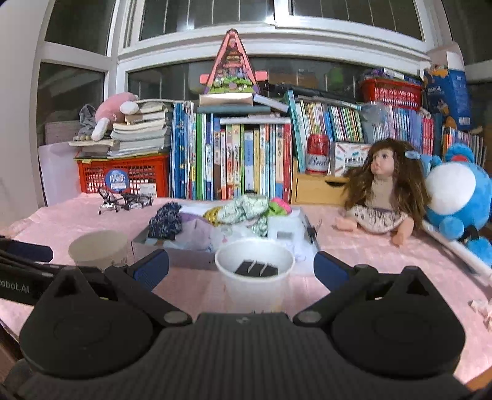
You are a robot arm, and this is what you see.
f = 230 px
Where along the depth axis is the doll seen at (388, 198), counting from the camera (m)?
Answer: Roughly 0.444 meters
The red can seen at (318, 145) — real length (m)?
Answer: Roughly 0.114 meters
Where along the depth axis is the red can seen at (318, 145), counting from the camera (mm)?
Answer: Roughly 594 millimeters
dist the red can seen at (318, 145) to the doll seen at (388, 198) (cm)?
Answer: Roughly 24.0 centimeters
